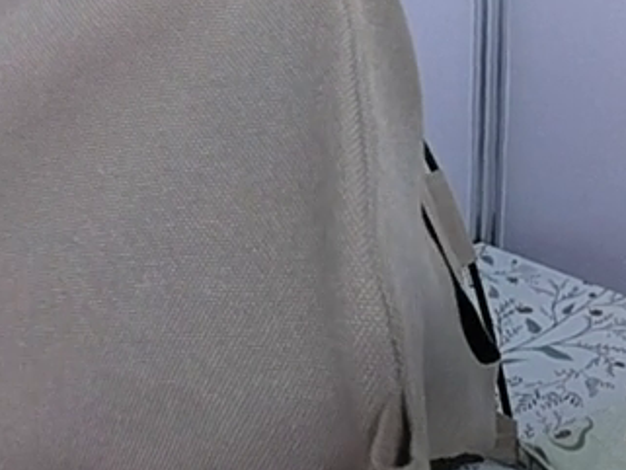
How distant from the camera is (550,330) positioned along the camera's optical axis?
0.605 m

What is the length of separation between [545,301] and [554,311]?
1.01 inches

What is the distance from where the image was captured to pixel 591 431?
434 mm

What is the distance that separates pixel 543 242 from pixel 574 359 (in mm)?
279

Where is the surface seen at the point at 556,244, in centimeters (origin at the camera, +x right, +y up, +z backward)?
(30.2, -1.3, -78.7)

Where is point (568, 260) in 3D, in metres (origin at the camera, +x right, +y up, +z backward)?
(0.314, -0.033, -0.777)

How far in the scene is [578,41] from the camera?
2.271ft

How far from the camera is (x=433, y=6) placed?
2.446ft

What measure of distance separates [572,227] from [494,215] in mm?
124

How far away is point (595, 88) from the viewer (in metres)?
0.688

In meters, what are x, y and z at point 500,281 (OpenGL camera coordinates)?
(0.207, -0.053, -0.715)

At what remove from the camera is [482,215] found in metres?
0.861

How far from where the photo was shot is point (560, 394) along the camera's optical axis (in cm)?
50.6

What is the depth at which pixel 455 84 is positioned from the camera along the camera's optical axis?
31.20 inches

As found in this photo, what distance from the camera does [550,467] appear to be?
40.8 centimetres
